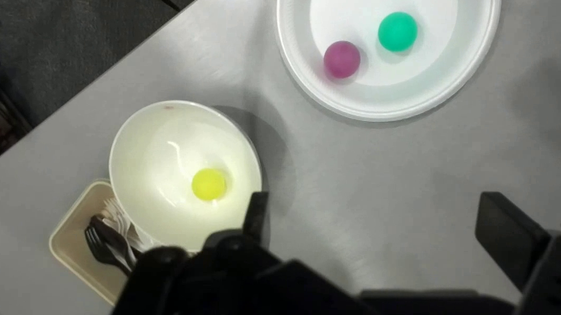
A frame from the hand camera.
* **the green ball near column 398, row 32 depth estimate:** 38.3 centimeters
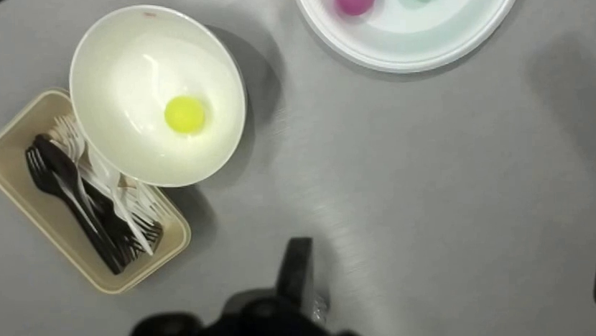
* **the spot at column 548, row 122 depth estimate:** 52.4 centimeters
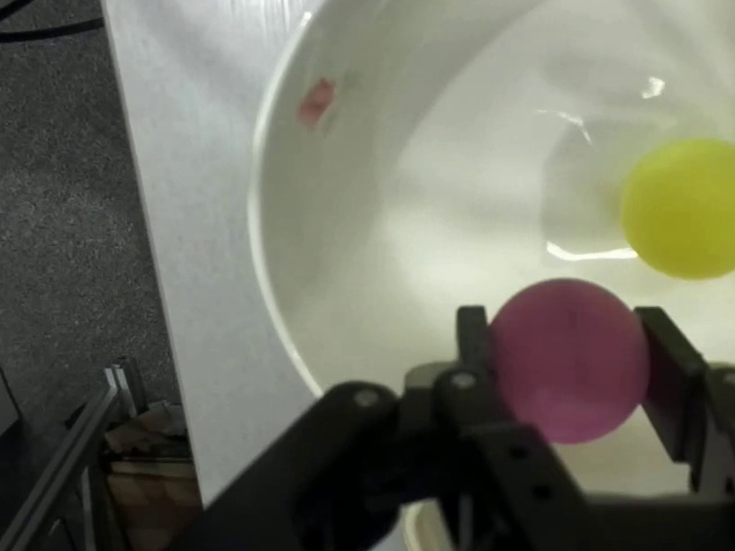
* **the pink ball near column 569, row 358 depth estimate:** 14.4 centimeters
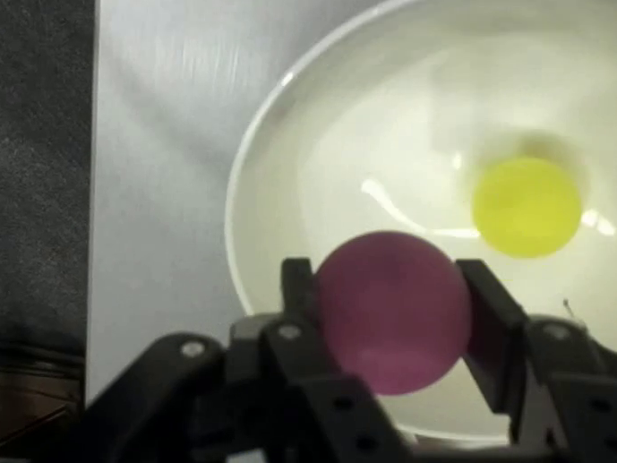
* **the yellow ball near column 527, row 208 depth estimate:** 25.5 centimeters
